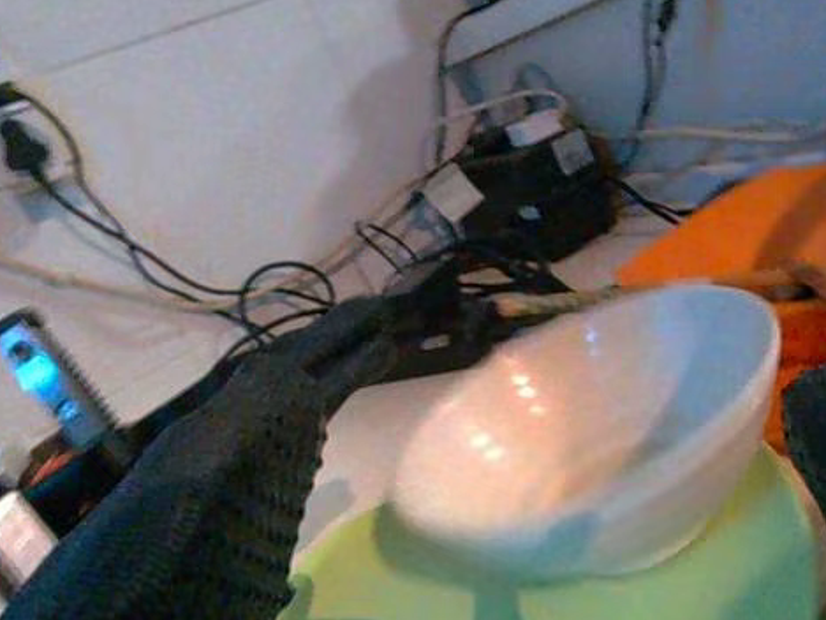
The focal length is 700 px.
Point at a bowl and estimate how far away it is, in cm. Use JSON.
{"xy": [585, 451], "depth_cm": 30.7}
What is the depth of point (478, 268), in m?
0.664
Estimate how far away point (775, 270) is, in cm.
38.5
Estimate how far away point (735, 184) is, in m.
0.561
